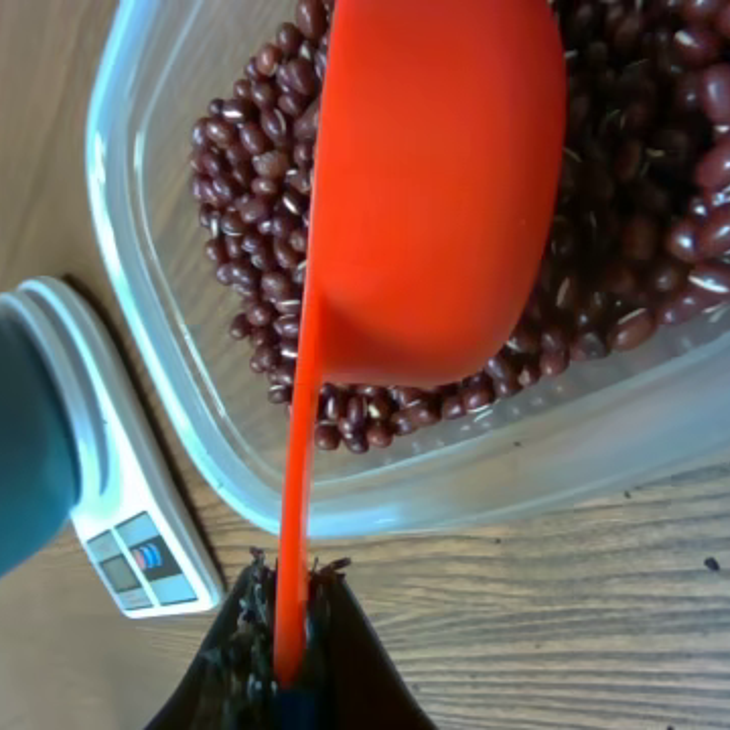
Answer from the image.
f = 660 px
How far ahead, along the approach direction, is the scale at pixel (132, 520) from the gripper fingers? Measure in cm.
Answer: about 22 cm
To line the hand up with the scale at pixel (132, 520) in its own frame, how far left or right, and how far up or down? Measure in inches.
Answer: 4 in to the left, 6 in down
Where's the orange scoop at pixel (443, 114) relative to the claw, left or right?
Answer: right
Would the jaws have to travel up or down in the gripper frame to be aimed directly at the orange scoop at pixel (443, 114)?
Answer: up
